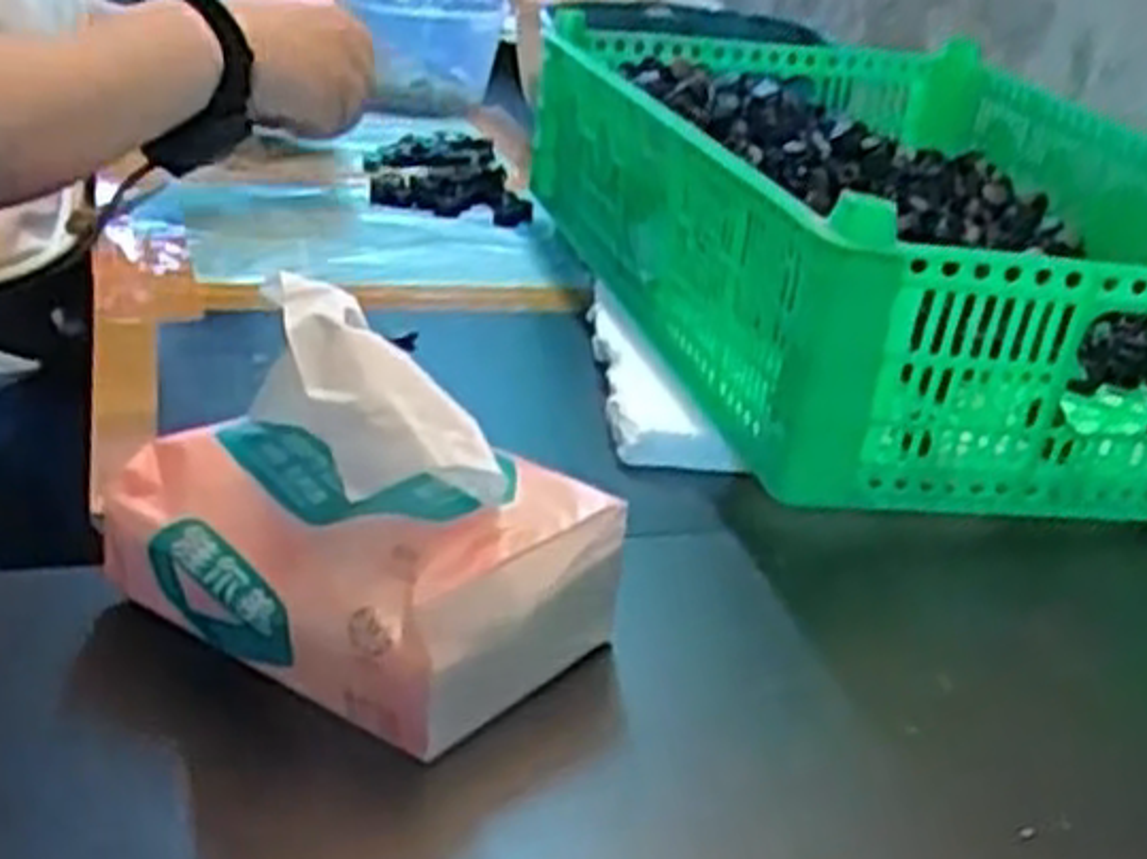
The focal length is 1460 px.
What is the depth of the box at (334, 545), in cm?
44.3
